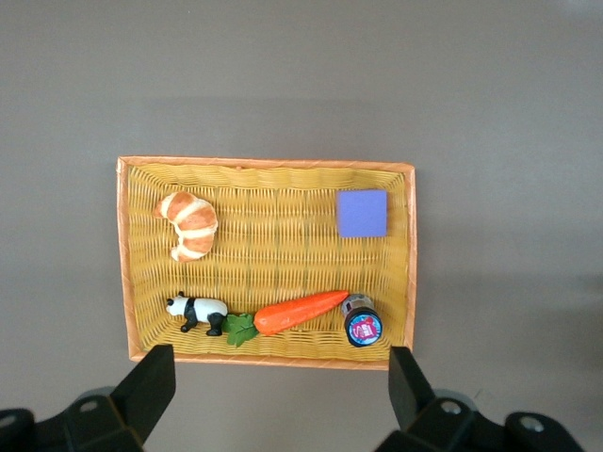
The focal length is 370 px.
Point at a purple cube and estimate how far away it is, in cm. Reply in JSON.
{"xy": [361, 207], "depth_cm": 47.7}
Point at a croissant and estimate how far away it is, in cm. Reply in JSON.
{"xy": [191, 216], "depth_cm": 49.5}
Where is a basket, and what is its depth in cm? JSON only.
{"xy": [279, 250], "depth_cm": 54.8}
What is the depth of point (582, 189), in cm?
53.9
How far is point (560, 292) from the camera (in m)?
0.556
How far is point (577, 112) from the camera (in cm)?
52.8
